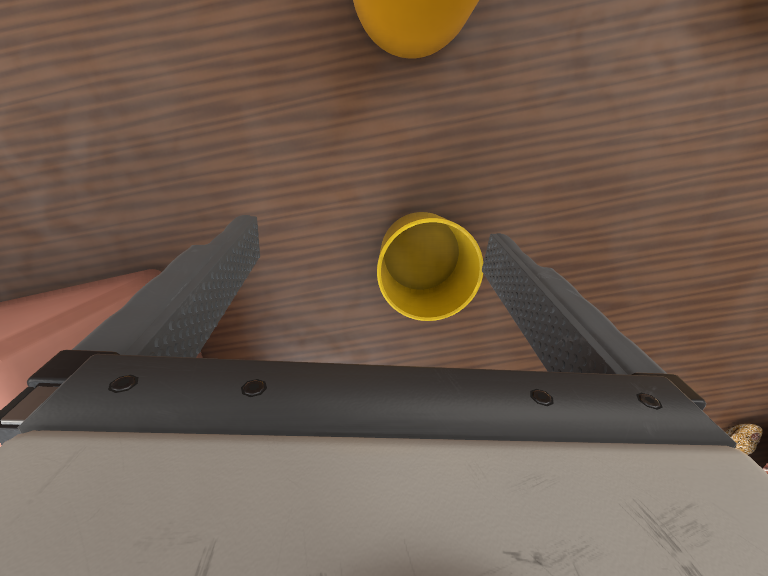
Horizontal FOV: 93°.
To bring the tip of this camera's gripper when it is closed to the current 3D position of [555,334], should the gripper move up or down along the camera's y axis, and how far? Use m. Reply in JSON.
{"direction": "down", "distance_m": 0.042}

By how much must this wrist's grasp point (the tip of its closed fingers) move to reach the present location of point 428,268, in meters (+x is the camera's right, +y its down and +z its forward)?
(0.041, 0.009, 0.084)

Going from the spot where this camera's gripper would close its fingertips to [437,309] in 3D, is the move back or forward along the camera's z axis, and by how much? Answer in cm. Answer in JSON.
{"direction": "forward", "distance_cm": 5.2}

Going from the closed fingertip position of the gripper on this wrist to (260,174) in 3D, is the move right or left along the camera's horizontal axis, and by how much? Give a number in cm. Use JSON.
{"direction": "left", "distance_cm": 8.8}

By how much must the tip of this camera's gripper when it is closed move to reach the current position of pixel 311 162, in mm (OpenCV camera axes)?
(-49, -70, 66)

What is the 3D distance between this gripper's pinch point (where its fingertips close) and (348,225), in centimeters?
8.8

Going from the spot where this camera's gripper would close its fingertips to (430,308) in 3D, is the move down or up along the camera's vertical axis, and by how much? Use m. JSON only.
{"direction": "down", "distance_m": 0.039}

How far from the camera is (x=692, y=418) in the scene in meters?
0.074

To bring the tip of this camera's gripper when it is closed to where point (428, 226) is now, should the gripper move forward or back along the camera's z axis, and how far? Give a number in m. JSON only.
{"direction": "forward", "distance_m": 0.073}

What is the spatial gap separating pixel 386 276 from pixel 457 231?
0.200ft

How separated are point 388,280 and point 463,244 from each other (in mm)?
61

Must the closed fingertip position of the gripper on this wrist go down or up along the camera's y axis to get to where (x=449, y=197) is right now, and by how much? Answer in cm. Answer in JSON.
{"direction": "up", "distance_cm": 4.6}

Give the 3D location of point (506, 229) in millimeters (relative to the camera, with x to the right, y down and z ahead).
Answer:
(98, -47, 291)

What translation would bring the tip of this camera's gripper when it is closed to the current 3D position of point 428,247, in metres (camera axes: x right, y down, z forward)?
(0.040, -0.007, 0.078)

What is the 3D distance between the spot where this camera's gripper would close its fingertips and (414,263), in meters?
0.088

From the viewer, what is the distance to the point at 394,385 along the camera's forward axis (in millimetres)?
75

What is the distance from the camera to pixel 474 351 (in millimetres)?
325

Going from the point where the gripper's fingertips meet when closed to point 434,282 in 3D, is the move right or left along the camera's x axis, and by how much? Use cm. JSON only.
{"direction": "right", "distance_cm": 4.6}

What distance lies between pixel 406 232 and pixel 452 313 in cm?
7.5

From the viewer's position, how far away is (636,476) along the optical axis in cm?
6.0
